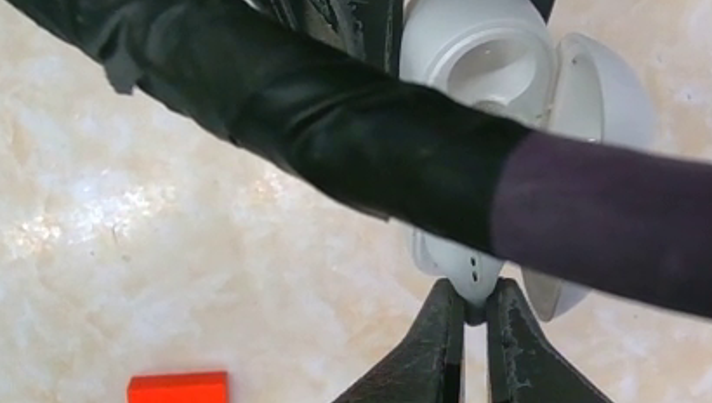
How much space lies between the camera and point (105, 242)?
414 millimetres

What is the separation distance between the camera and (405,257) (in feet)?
1.396

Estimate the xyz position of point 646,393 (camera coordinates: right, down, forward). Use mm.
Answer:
(190, 127, 470)

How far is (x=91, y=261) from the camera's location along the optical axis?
41.7 centimetres

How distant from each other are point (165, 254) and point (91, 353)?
0.233 ft

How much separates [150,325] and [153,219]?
0.062 m

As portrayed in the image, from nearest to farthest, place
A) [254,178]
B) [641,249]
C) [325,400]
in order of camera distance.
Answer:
[641,249] → [254,178] → [325,400]

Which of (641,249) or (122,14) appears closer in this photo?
(641,249)

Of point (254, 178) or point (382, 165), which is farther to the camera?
point (254, 178)

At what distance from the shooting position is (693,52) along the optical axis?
0.388m

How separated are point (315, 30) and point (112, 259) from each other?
0.312 meters

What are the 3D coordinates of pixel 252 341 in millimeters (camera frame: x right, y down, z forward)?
(-55, 78, 440)

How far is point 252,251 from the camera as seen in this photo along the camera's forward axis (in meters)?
0.420

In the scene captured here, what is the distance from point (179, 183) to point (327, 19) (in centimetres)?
29.1

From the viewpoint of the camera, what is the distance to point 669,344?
0.457 meters

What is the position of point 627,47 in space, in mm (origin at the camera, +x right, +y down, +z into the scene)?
(147, -84, 387)

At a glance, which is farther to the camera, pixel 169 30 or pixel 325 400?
pixel 325 400

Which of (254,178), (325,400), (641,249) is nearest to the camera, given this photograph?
(641,249)

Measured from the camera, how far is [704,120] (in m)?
0.403

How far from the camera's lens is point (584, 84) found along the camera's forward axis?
0.110m

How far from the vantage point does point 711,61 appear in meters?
0.391

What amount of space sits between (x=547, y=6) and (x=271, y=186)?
0.943 ft

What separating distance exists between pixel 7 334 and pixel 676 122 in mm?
377
